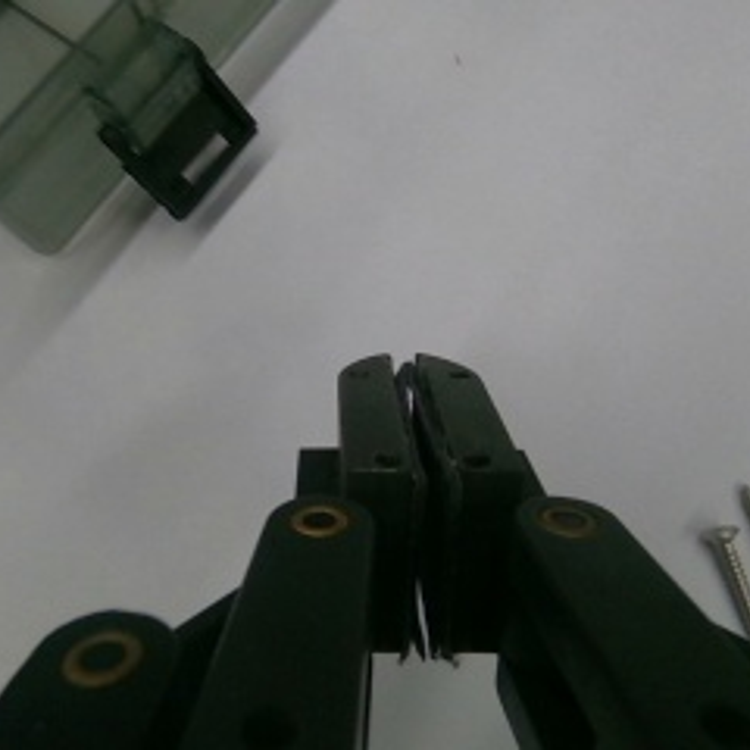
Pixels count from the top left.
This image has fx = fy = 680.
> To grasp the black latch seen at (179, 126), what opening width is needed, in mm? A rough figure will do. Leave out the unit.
30
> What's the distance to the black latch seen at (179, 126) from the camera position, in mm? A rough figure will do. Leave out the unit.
138
